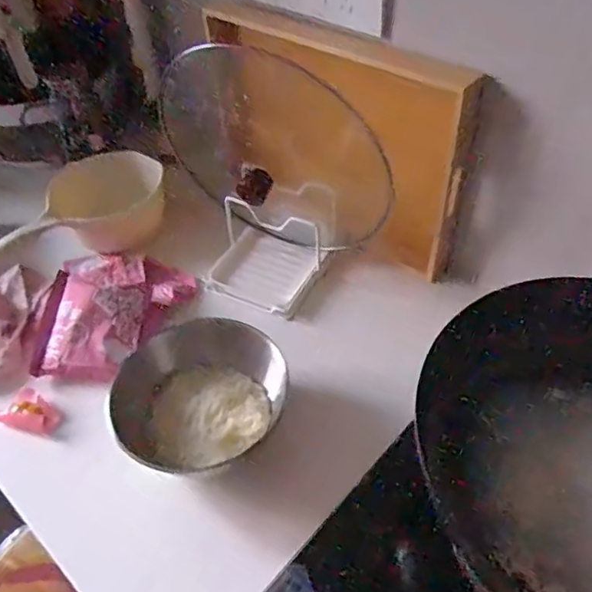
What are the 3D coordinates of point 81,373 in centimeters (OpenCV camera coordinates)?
(-26.4, 9.5, 68.4)

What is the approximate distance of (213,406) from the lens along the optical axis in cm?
61.4

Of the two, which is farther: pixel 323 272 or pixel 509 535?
pixel 323 272

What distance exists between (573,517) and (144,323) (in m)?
0.527

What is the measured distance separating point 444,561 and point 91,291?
51.8cm

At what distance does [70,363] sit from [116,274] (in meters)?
0.151

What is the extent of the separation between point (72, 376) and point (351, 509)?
1.236 ft

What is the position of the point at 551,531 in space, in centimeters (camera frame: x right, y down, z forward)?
(21.4, 19.7, 46.5)

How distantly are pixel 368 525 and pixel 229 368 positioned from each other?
0.765 ft

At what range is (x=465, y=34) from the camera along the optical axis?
588mm

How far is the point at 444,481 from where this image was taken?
509 mm

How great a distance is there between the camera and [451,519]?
1.618 feet

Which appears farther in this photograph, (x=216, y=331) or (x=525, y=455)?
(x=216, y=331)

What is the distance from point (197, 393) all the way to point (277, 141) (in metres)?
0.372

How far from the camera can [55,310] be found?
0.726 metres

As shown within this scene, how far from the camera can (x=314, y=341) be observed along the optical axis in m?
0.724

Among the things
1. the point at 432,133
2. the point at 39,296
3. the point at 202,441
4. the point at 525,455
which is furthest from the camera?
the point at 39,296

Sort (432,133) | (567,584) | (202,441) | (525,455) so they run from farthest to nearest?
(432,133)
(202,441)
(525,455)
(567,584)

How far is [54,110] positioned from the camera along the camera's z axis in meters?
0.867

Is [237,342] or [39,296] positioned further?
[39,296]

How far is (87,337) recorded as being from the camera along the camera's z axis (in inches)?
27.03

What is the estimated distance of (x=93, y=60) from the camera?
858mm

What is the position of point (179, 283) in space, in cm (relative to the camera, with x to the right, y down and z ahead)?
(-16.3, -1.8, 77.8)
